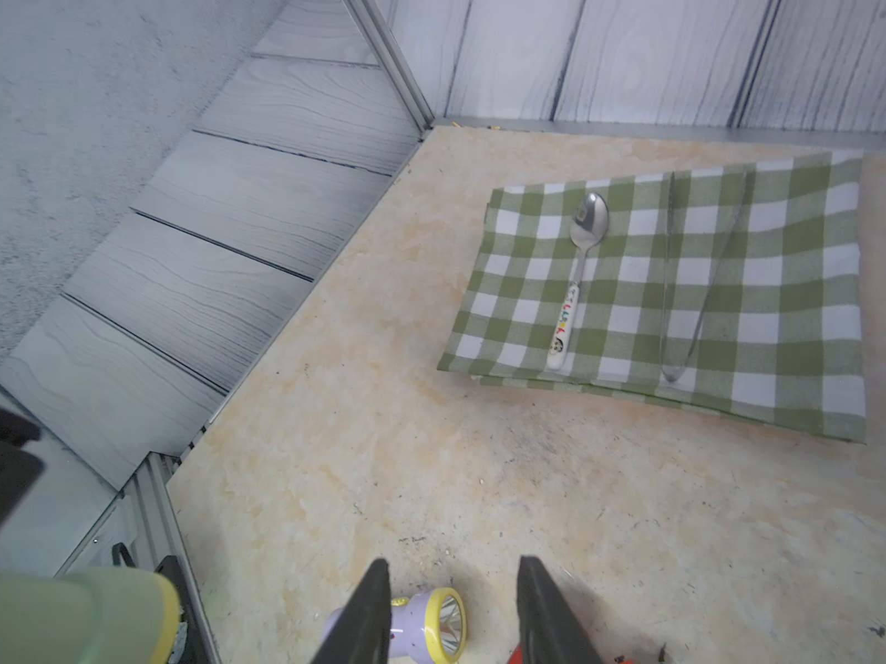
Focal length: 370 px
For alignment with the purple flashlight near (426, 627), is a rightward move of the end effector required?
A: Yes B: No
B
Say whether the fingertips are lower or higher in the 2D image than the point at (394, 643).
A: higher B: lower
A
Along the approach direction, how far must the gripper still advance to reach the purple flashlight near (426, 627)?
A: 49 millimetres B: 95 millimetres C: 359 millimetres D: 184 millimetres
B
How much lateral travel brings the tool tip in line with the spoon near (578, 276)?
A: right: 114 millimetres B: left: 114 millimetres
A
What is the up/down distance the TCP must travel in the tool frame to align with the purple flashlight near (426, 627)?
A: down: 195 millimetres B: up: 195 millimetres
A
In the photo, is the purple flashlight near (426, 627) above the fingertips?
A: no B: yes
A
